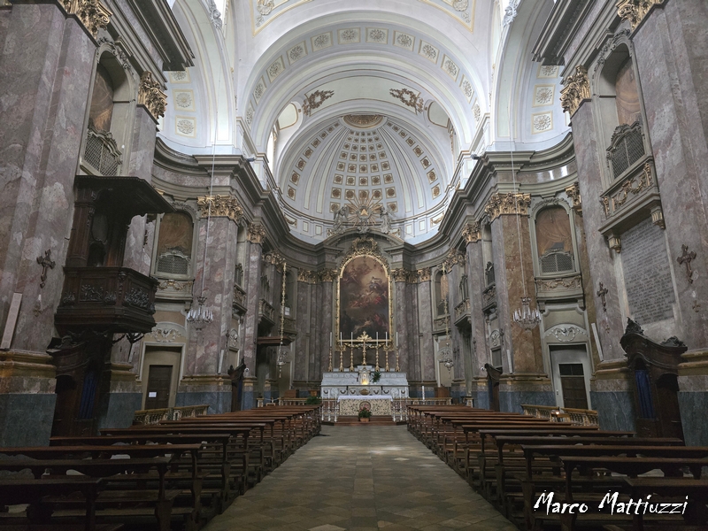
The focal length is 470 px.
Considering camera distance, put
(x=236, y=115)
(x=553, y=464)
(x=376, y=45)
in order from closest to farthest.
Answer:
1. (x=553, y=464)
2. (x=236, y=115)
3. (x=376, y=45)

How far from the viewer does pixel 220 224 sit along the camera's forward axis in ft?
57.8

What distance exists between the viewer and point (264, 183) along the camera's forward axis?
874 inches

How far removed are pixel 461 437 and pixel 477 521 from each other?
4966 millimetres

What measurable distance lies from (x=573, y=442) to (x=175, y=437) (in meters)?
4.32

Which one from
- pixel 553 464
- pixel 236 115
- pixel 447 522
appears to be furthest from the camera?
pixel 236 115

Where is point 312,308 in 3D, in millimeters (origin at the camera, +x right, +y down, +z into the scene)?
(-2530, 2639, 28656)

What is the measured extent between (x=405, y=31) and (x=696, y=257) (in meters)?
18.0

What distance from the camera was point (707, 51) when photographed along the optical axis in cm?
731

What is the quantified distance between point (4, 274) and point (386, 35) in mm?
20096

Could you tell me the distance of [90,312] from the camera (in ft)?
25.3

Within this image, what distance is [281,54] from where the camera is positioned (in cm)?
2106

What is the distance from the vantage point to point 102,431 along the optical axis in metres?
6.03

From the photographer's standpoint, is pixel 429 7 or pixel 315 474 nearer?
pixel 315 474

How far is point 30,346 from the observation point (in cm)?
694

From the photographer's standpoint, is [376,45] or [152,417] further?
[376,45]

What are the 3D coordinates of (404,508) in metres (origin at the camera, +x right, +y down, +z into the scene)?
(0.57, 2.79, 5.36)

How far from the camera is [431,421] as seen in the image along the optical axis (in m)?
12.0

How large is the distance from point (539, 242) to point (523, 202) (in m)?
1.61

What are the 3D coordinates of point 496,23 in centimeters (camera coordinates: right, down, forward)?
(566, -965, 1858)

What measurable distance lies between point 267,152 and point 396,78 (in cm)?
799

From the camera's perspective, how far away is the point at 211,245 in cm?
1739
